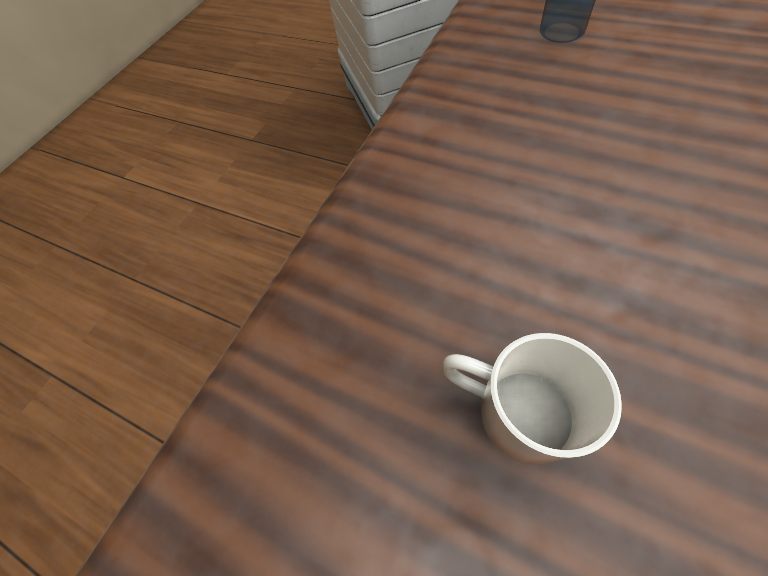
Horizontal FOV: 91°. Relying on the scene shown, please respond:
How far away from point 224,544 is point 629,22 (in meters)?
0.82

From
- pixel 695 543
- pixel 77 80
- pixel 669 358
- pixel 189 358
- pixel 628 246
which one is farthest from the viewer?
pixel 77 80

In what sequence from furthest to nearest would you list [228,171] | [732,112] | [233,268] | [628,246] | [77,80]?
[77,80] > [228,171] > [233,268] > [732,112] > [628,246]

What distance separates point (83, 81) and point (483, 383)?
2621 millimetres

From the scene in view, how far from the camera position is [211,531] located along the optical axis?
1.002ft

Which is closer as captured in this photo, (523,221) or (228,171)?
(523,221)

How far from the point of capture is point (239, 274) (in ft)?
4.45

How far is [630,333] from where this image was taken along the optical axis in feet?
1.13

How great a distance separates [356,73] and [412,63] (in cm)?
29.8

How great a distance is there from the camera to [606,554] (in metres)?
0.27

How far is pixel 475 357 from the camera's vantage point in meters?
0.35

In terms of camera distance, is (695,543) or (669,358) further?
(669,358)

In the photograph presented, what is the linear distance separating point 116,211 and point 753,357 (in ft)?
6.40

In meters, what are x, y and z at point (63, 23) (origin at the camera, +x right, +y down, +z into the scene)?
(-1.557, -1.285, 1.838)

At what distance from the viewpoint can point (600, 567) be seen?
26.6cm

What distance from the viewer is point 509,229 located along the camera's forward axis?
0.41m

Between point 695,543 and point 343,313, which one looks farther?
point 343,313

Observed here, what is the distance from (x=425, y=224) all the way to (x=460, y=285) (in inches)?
3.44

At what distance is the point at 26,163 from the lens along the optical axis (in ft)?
5.98

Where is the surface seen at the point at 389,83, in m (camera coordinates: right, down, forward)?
(0.018, -0.675, 1.249)

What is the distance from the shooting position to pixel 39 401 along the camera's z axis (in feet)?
3.95

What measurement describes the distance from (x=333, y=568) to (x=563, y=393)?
226 mm

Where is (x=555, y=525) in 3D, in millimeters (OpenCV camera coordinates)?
(127, 176, 281)
